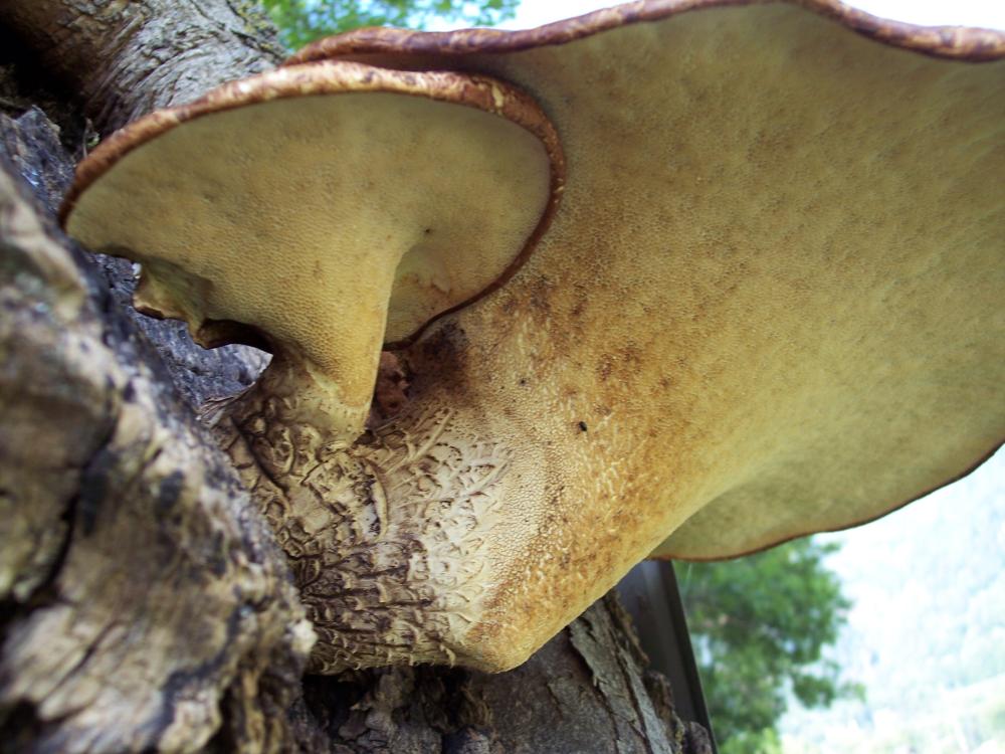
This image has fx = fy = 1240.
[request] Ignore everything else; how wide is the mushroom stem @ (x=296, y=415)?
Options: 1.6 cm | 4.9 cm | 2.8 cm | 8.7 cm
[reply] 2.8 cm
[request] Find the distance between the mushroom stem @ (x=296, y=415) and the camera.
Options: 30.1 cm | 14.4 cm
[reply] 30.1 cm
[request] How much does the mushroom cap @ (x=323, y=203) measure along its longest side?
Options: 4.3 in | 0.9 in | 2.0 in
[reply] 4.3 in
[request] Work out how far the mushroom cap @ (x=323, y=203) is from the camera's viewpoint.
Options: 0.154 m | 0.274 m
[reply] 0.274 m
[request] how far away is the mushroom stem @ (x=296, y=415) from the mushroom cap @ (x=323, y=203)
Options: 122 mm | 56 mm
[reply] 56 mm
